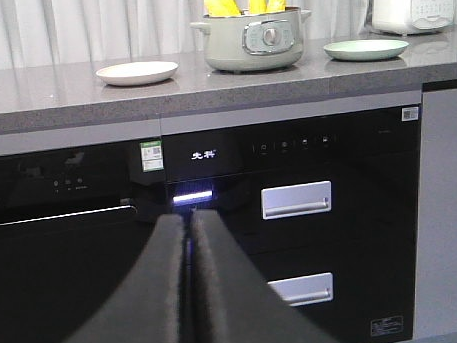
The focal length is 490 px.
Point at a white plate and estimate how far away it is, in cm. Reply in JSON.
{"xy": [159, 74], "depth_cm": 111.4}
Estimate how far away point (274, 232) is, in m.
1.143
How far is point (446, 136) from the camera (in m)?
1.134
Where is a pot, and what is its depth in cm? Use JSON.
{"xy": [246, 42], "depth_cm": 110.3}
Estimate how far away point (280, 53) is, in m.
1.115
